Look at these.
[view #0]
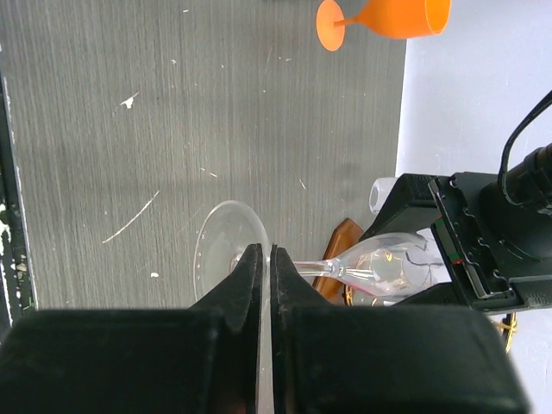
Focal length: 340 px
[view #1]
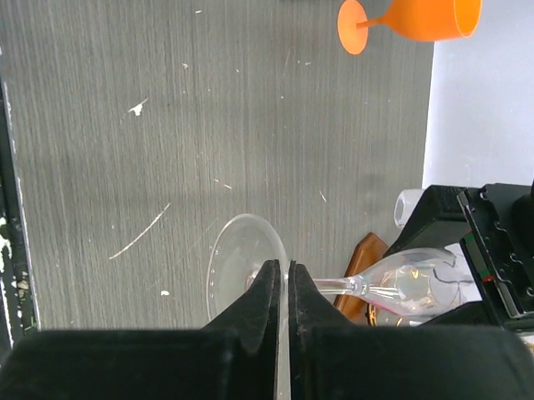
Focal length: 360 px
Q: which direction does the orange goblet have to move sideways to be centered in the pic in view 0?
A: left
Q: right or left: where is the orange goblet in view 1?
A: right
